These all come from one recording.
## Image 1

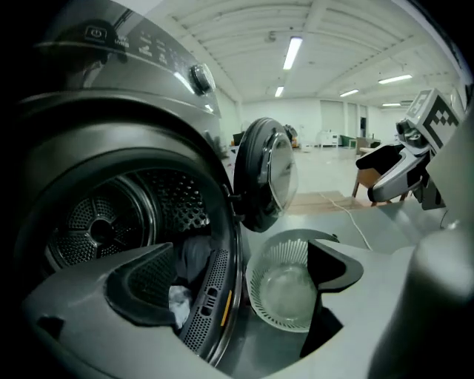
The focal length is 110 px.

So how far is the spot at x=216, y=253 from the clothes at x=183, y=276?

12.1 cm

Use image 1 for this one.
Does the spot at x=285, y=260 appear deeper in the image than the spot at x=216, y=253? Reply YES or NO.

YES

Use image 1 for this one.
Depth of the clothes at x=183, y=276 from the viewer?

25.5 cm

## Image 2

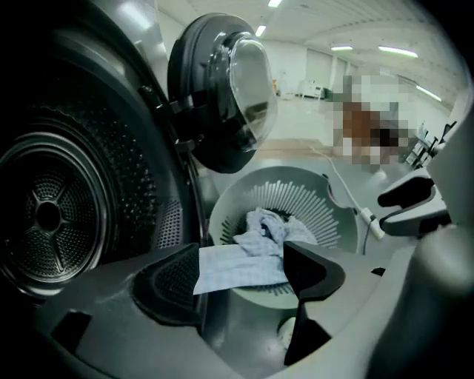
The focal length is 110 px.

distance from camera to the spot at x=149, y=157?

15.6 cm

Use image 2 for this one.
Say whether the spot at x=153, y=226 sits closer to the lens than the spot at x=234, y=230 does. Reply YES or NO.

YES

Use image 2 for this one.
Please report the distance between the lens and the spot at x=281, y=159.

79.0 cm

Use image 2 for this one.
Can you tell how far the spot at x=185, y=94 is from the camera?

12.7 cm

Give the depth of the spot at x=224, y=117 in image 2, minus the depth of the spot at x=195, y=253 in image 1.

-10.6 cm

